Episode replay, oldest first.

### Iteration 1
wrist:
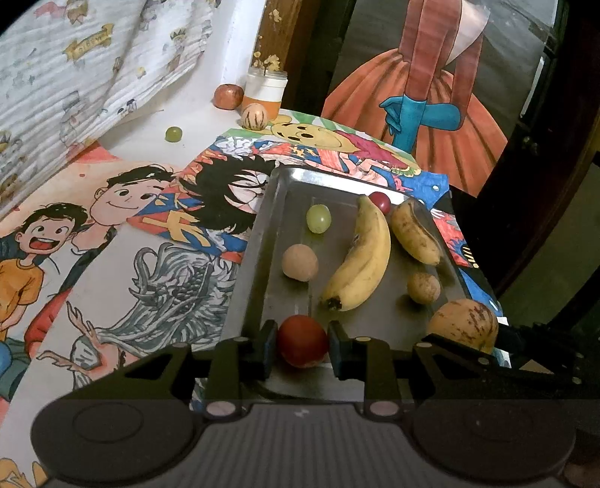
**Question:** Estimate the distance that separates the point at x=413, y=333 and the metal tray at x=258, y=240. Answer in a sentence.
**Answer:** The direct distance between the point at x=413, y=333 and the metal tray at x=258, y=240 works out to 141 mm.

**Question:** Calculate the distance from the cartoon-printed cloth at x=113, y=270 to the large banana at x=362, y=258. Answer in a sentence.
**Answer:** A string stretched from the cartoon-printed cloth at x=113, y=270 to the large banana at x=362, y=258 would measure 181 mm.

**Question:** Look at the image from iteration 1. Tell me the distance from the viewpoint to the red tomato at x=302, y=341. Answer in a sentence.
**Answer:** The depth at the red tomato at x=302, y=341 is 134 mm.


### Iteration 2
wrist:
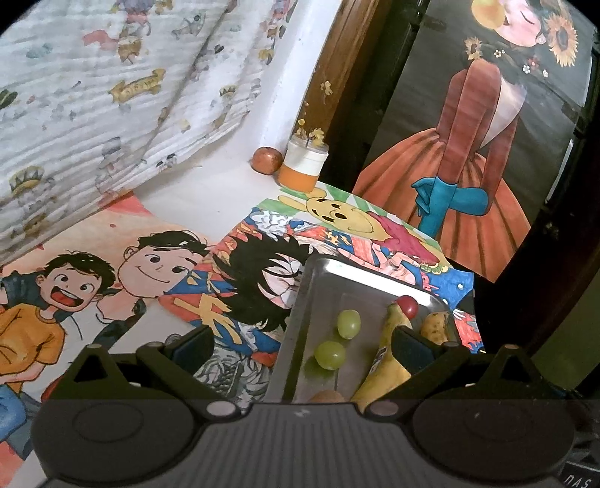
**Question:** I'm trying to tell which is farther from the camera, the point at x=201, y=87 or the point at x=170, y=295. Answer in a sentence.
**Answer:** As for the point at x=201, y=87 and the point at x=170, y=295, the farther away is the point at x=201, y=87.

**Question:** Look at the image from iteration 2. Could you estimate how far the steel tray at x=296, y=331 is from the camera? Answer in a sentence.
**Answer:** The estimated depth of the steel tray at x=296, y=331 from the camera is 230 mm.

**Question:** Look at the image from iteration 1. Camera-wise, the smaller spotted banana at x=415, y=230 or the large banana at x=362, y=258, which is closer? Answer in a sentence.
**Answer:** From the camera's viewpoint, the closer of the smaller spotted banana at x=415, y=230 and the large banana at x=362, y=258 is the large banana.

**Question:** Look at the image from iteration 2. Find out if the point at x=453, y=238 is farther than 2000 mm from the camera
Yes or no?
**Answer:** no

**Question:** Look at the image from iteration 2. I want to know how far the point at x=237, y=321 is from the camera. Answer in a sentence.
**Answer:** The z-distance from the camera to the point at x=237, y=321 is 228 mm.

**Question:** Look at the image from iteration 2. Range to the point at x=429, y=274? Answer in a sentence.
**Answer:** The distance from the camera to the point at x=429, y=274 is 391 mm.

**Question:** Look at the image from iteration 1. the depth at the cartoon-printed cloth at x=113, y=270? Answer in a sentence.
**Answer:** The camera's distance to the cartoon-printed cloth at x=113, y=270 comes out to 163 mm.

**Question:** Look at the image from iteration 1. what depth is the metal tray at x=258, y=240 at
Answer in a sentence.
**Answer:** The picture puts the metal tray at x=258, y=240 at a depth of 217 mm.

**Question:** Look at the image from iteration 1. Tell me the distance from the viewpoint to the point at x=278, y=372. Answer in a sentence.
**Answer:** In camera coordinates, the point at x=278, y=372 has a depth of 150 mm.

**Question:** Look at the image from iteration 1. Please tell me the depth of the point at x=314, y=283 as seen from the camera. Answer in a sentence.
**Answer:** Seen from the camera, the point at x=314, y=283 lies at a depth of 214 mm.

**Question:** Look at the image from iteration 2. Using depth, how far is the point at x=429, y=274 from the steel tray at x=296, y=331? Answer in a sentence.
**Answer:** The Euclidean distance from the point at x=429, y=274 to the steel tray at x=296, y=331 measures 259 mm.

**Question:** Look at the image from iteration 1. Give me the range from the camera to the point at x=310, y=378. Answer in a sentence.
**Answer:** Measured from the camera, the point at x=310, y=378 is 153 mm away.

